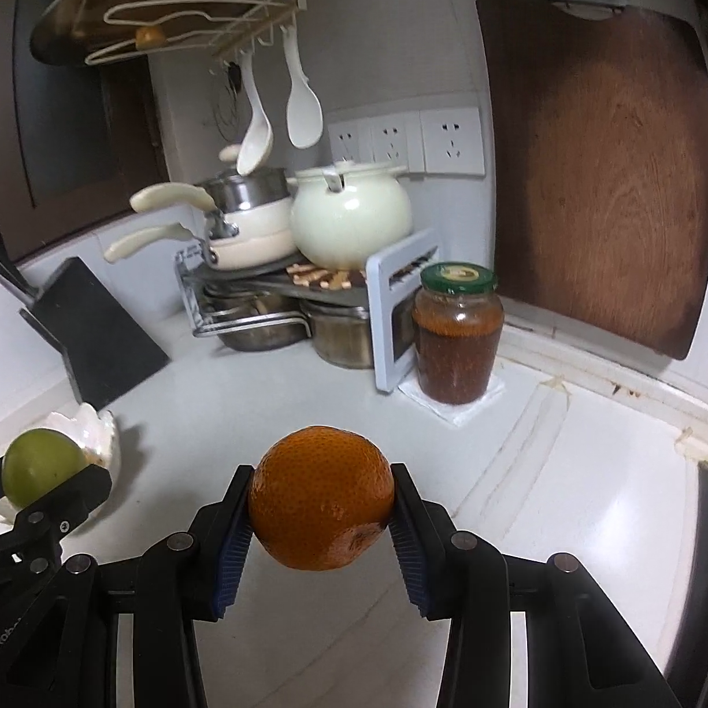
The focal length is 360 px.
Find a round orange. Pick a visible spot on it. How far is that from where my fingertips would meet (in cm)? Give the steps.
Where the fingertips would meet: pixel (322, 477), depth ≈ 12.9 cm
Round orange: pixel (322, 499), depth ≈ 8.6 cm
Ahead = object depth - fingertip depth = 8.6 - 12.9 = -4.3 cm
Right of the fingertips ≈ -0.1 cm
Down from the fingertips ≈ -0.6 cm
Straight-line distance = sqrt(ahead^2 + right^2 + down^2) = sqrt((-4.3)^2 + (-0.1)^2 + (-0.6)^2) = 4.3 cm
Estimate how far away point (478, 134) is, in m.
0.320
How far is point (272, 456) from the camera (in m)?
0.099
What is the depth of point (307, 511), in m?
0.086
